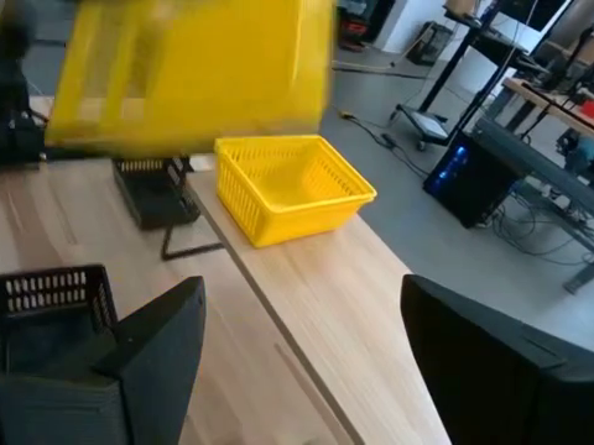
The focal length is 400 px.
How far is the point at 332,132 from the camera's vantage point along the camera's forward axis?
322.2 cm

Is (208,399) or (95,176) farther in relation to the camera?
(95,176)

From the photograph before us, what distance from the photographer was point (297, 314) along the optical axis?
36.8cm

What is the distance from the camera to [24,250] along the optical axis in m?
0.468

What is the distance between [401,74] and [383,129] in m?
1.900

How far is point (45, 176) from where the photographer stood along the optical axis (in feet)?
1.863

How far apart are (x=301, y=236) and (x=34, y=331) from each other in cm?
30.2

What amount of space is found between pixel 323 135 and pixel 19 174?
8.954 ft

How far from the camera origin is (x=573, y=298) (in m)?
2.723

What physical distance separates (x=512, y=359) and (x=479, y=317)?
0.014 metres

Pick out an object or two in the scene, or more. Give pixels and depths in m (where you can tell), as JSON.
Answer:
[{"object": "black basket", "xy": [53, 300], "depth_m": 0.425}, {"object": "blurred yellow basket", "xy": [191, 72]}, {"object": "shelf", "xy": [327, 328], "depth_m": 0.371}]

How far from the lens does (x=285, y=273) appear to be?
401 mm

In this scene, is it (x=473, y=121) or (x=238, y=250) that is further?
(x=473, y=121)

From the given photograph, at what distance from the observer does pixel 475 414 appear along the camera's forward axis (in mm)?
76

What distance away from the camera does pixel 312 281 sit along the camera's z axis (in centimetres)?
40.9

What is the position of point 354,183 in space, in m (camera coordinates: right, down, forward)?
(0.065, -0.045, 0.465)

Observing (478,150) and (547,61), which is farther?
(547,61)

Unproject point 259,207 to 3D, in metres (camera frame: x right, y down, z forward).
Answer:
(-0.036, -0.015, 0.380)
